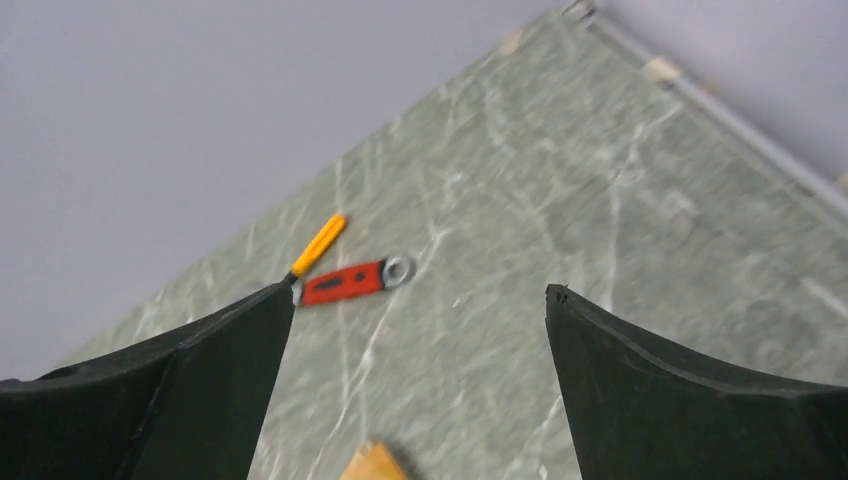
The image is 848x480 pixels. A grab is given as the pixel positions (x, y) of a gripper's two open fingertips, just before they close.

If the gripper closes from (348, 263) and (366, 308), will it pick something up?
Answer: Yes

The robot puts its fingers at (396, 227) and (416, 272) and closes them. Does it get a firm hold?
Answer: No

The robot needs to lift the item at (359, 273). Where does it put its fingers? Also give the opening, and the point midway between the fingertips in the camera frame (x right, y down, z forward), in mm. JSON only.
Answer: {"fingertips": [[315, 318], [359, 259]], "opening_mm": 78, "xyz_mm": [-101, 55, 469]}

